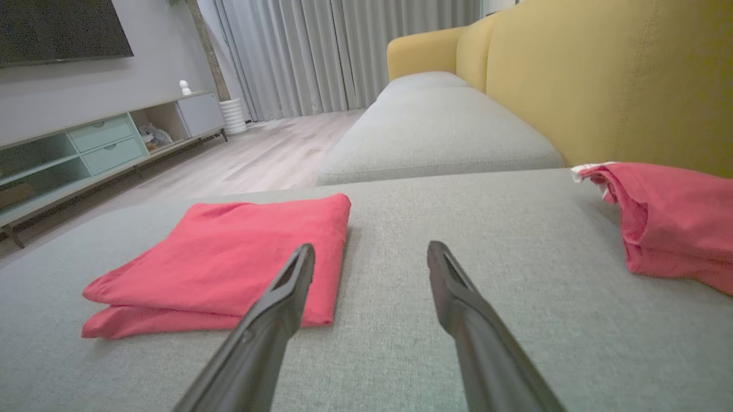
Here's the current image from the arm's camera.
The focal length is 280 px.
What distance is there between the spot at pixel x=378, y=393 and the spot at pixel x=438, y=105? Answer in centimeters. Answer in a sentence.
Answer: The real-world distance between the spot at pixel x=378, y=393 and the spot at pixel x=438, y=105 is approximately 97.9cm.
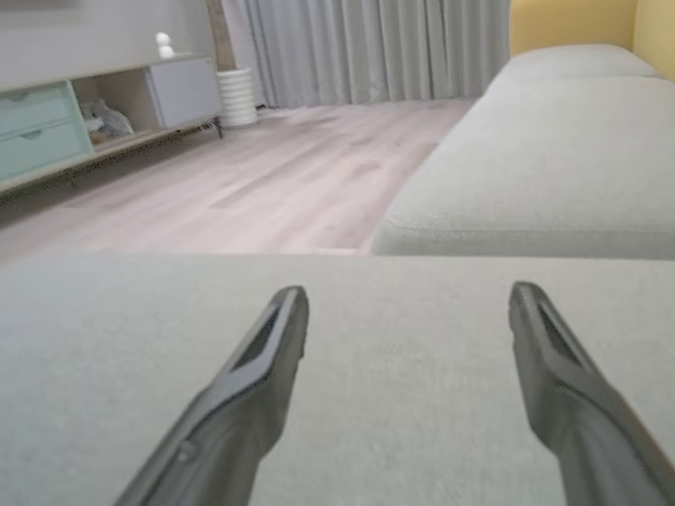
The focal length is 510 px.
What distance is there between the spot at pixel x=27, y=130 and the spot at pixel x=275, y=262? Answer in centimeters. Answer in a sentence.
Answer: The real-world distance between the spot at pixel x=27, y=130 and the spot at pixel x=275, y=262 is approximately 202.9cm.
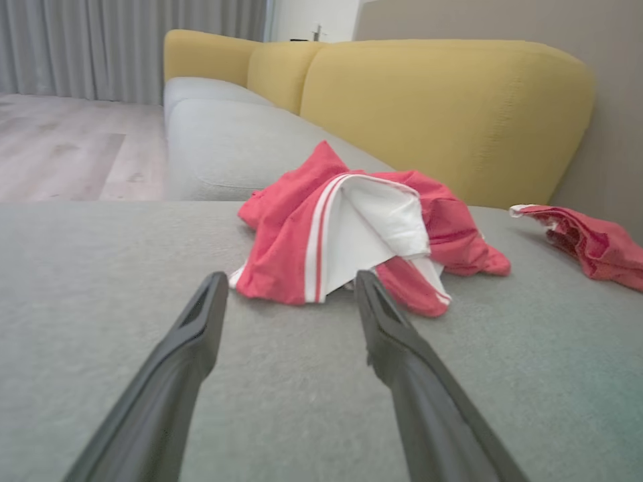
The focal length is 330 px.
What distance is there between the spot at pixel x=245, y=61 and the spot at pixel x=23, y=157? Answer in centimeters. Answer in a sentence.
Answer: The real-world distance between the spot at pixel x=245, y=61 and the spot at pixel x=23, y=157 is approximately 164.9cm.
